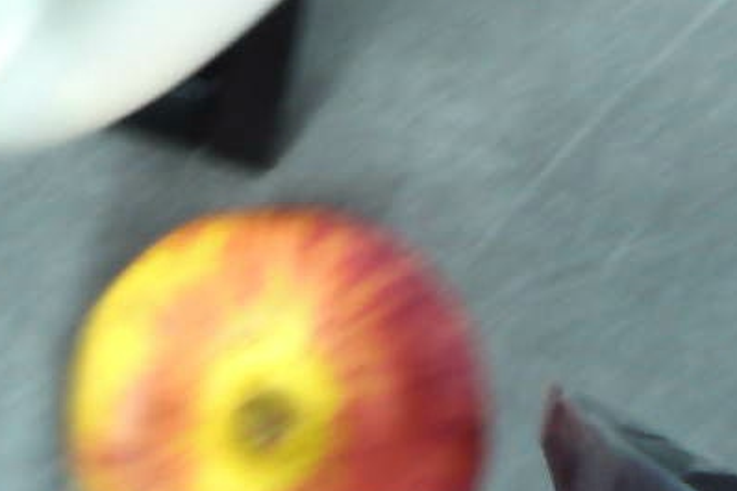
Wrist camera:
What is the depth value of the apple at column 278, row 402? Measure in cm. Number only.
13.1
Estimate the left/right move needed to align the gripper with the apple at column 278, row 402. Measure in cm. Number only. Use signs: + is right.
0.3
